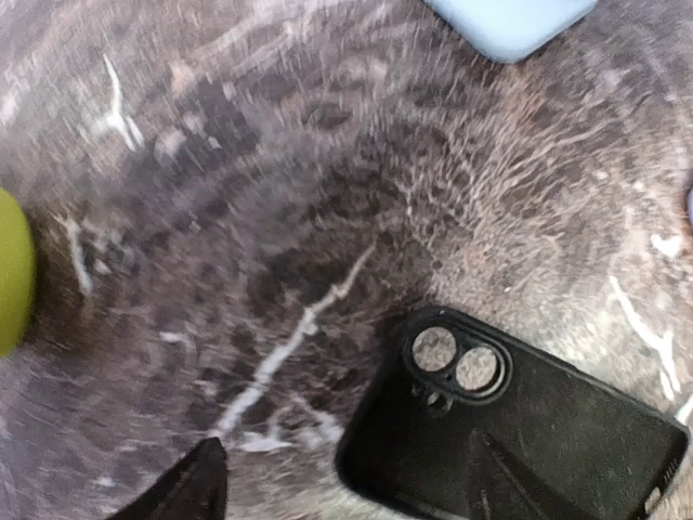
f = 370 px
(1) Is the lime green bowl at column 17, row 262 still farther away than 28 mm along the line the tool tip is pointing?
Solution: yes
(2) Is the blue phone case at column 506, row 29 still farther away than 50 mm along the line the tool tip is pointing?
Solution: yes
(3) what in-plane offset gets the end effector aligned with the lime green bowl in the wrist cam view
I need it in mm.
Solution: left: 148 mm, up: 36 mm
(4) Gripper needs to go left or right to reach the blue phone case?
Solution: right
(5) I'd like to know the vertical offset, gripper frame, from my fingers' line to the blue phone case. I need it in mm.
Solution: up: 124 mm
